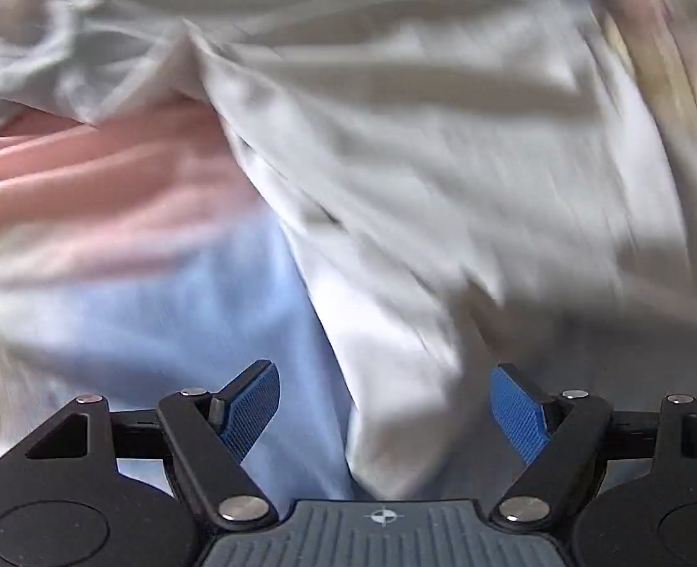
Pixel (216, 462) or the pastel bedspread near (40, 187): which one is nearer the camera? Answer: Pixel (216, 462) sits closer.
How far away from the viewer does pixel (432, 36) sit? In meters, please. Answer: Close to 0.357 meters.
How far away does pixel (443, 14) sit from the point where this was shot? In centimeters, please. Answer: Roughly 37.9 centimeters.
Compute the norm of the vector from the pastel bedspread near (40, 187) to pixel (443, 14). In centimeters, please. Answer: Best guess: 35.8 centimeters.
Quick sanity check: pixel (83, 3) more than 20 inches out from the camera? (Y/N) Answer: N
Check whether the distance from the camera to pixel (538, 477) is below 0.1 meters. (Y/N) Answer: Y
